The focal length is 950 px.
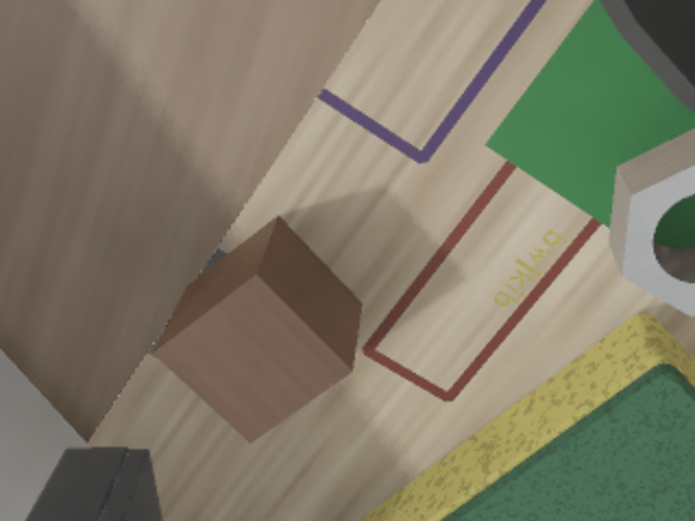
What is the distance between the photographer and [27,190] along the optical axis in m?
0.220

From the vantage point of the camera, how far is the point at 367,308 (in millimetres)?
224

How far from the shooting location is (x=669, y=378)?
193mm

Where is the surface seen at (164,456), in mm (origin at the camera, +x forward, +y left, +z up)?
(248, 46, -49)

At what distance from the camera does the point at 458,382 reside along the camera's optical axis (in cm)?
23.1

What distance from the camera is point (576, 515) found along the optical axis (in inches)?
8.28

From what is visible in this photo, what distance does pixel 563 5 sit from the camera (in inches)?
7.44

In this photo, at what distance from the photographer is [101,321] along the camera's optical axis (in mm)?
234

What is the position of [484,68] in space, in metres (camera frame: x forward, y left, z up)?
(0.196, -0.029, 0.040)

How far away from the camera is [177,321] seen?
8.08 inches
